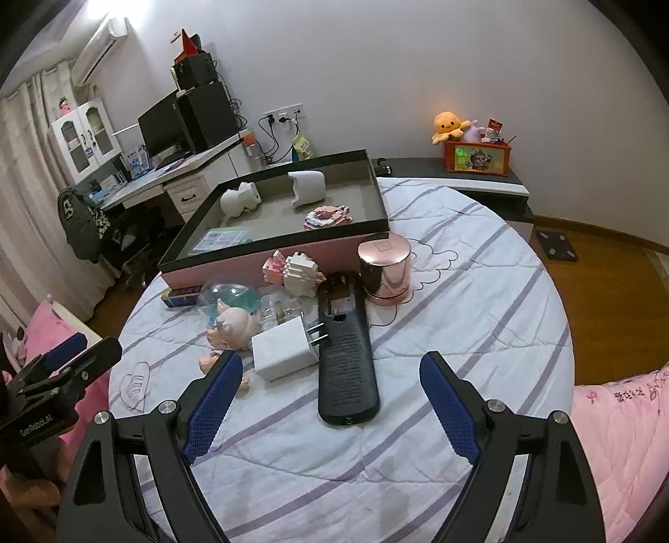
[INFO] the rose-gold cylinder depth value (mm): 202
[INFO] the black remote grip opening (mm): 42
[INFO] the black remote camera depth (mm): 192
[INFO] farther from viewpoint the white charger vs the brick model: brick model
